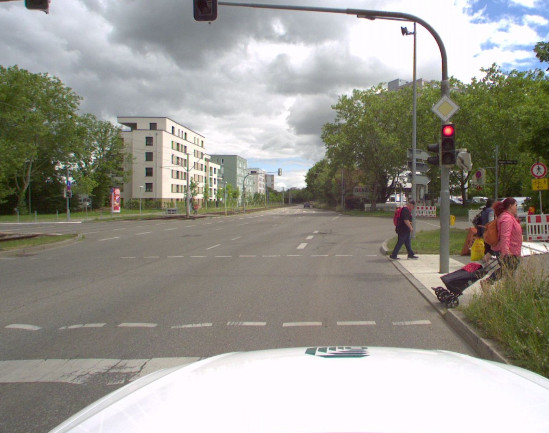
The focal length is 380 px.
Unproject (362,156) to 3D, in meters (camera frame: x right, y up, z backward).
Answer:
(10.46, 7.00, -43.61)

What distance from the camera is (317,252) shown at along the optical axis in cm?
1153

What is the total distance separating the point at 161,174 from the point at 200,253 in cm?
6633

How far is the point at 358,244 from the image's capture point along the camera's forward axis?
1335 centimetres

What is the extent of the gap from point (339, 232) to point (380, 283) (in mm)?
11706

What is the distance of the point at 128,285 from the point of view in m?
7.84

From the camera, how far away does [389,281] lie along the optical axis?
23.7 ft

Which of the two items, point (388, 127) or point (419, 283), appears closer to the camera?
point (419, 283)

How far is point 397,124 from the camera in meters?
42.8

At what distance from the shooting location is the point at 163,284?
7.85 meters

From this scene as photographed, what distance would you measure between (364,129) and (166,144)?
46.8 m

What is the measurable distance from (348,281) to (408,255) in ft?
10.3

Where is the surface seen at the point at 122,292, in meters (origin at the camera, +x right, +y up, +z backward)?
(-2.58, -1.31, -7.20)

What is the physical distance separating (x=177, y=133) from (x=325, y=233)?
2766 inches

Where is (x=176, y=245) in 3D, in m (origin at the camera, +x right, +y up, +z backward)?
(-3.43, -1.04, -14.69)

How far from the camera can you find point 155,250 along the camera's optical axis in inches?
528

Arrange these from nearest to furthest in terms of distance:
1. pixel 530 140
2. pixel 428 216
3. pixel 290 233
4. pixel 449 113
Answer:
pixel 449 113
pixel 530 140
pixel 290 233
pixel 428 216

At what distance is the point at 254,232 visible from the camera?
20253 mm

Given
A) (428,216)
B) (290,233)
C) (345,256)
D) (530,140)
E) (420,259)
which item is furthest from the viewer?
(428,216)

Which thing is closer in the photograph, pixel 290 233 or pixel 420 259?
pixel 420 259

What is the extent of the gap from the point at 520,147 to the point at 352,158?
30320 mm

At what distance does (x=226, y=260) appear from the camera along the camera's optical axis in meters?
10.6

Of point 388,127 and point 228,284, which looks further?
point 388,127
